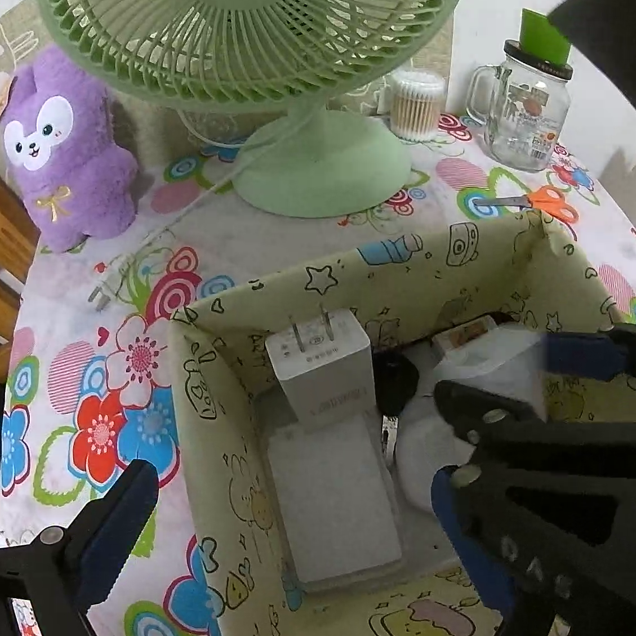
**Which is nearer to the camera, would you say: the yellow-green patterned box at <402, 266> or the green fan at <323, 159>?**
The yellow-green patterned box is closer to the camera.

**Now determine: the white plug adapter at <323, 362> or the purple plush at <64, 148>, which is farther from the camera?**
The purple plush lies farther out.

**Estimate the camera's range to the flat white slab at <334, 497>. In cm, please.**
I'd estimate 15.2 centimetres.

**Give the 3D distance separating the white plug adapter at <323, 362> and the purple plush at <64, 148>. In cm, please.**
About 29.6 centimetres.

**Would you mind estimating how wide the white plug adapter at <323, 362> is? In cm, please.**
I'd put it at 3.8 centimetres.

